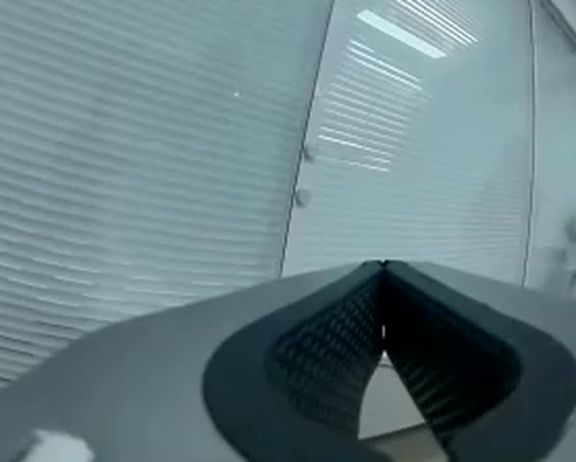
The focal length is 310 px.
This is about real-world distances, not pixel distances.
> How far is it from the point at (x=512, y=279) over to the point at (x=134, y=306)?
~125.3 cm
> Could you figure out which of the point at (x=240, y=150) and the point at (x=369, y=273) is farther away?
The point at (x=240, y=150)
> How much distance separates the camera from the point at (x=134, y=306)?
~59.6 cm
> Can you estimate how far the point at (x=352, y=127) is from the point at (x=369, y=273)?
~65.4 cm
